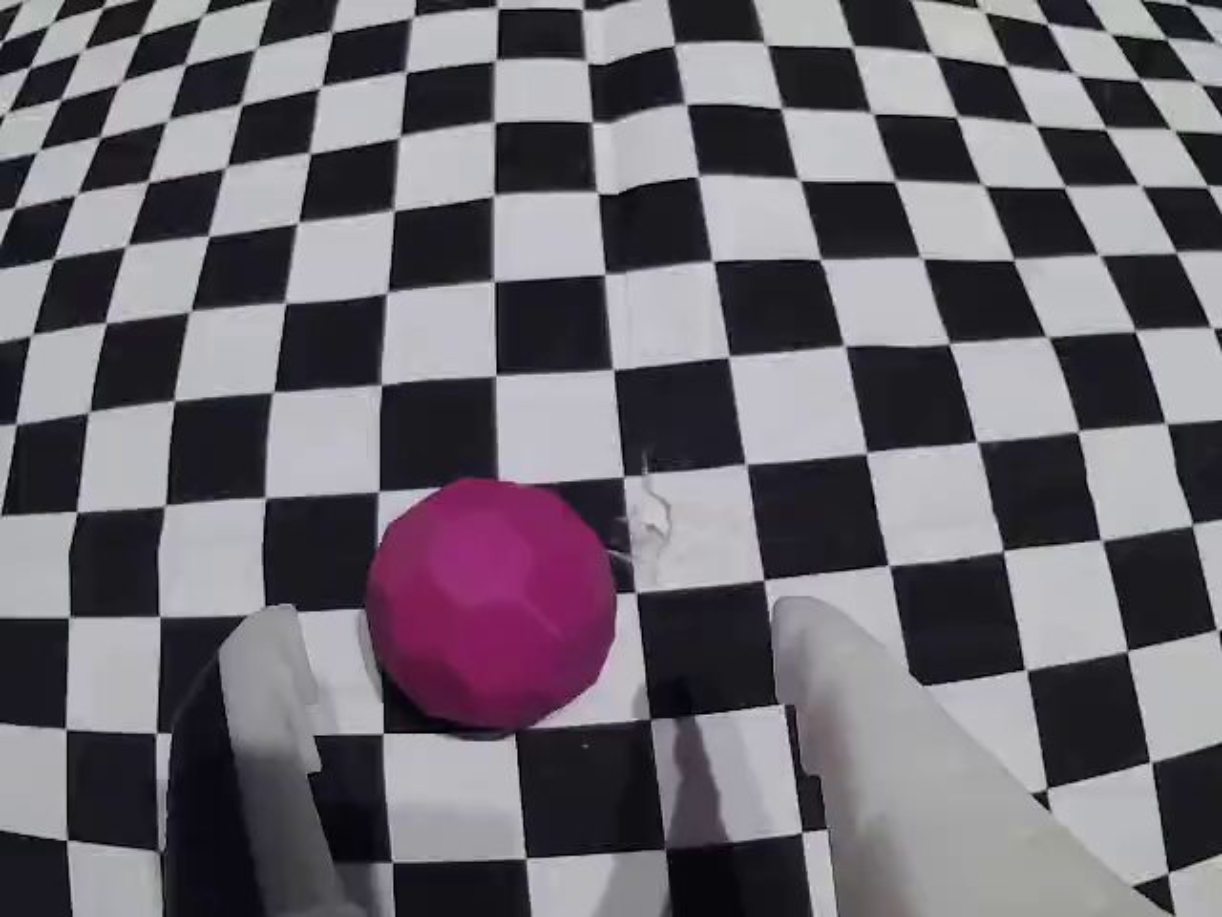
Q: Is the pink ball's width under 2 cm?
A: No.
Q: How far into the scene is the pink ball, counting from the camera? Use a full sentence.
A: The range from the camera to the pink ball is 12.4 cm.
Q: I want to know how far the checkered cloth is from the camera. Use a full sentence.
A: The photo places the checkered cloth at a depth of 18.9 cm.
